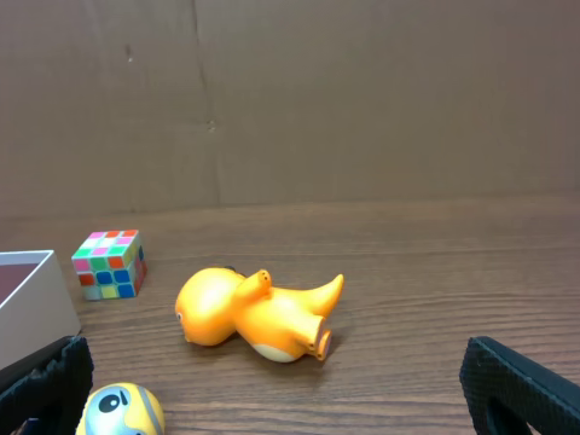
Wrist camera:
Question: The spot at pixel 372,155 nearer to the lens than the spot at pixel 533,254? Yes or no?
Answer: no

